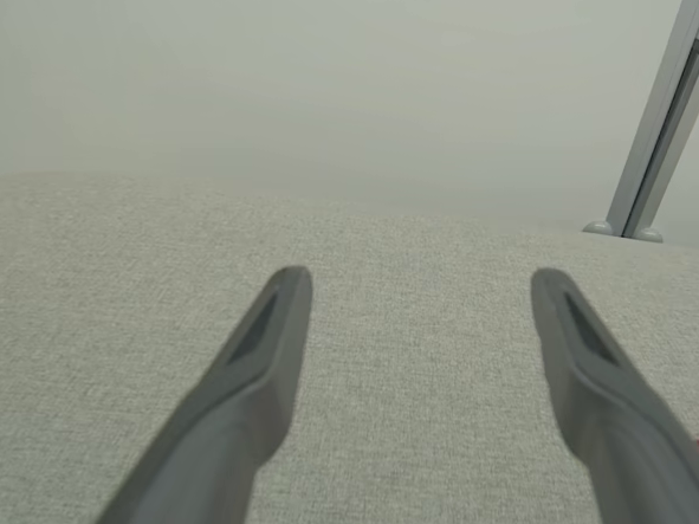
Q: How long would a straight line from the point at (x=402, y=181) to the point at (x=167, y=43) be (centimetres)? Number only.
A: 33.3
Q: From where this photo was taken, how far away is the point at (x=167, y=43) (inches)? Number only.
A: 28.8
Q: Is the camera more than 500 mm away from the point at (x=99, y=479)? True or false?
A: false
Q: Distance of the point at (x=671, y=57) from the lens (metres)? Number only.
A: 0.625
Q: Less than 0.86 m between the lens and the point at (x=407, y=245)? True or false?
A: true
